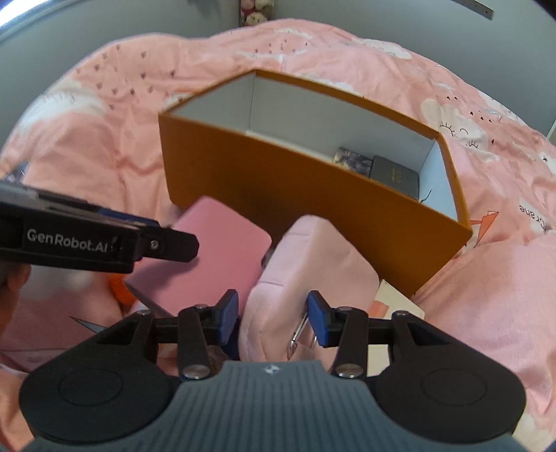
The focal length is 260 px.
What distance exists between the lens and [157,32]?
111.6 centimetres

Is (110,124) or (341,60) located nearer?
(110,124)

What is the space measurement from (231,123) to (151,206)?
0.554 ft

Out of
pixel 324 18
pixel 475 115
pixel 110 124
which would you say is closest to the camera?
pixel 110 124

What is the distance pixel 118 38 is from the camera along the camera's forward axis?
0.933 meters

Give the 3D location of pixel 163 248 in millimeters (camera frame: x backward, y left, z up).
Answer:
(-137, 62, -8)

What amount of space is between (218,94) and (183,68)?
0.274 m

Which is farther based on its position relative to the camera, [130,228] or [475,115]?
[475,115]

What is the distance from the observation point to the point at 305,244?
0.157 m

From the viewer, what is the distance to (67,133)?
240 mm

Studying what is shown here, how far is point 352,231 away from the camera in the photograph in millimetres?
214

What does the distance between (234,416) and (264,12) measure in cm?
230.2

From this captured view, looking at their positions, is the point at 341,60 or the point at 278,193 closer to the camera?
the point at 278,193

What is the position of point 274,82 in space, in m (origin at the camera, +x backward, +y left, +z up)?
(-0.346, 0.000, 0.228)

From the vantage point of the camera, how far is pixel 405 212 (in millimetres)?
180

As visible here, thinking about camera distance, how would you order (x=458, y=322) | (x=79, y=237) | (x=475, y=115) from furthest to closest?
(x=475, y=115)
(x=458, y=322)
(x=79, y=237)

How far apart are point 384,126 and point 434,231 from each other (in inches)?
8.53

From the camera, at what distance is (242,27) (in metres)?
1.620

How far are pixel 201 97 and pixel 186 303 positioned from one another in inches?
8.88

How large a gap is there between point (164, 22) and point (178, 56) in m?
1.209

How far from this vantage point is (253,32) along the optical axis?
0.751m

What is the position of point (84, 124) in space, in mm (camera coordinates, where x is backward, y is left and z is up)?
(-268, 262, 151)

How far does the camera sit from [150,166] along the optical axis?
1.105 feet
